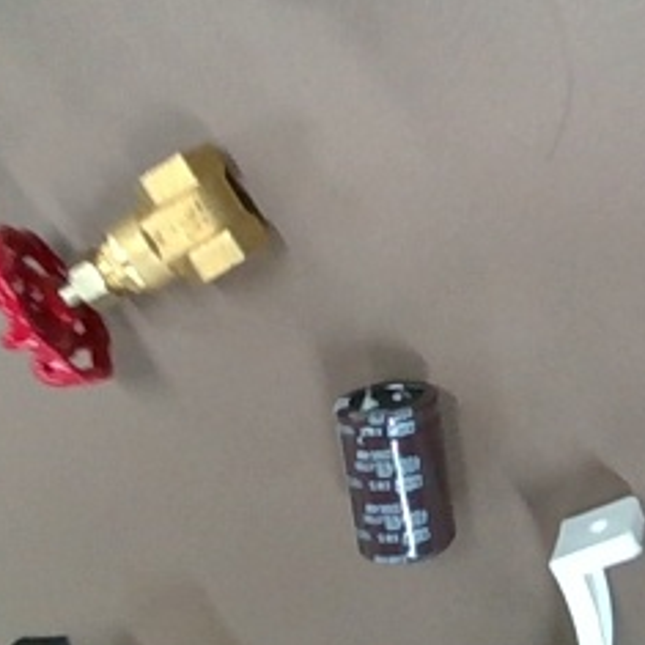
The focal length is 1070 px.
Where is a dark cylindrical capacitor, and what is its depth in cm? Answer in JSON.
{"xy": [393, 424], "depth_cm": 29.6}
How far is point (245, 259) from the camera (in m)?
0.318
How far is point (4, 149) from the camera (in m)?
0.322
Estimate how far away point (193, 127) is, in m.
0.310
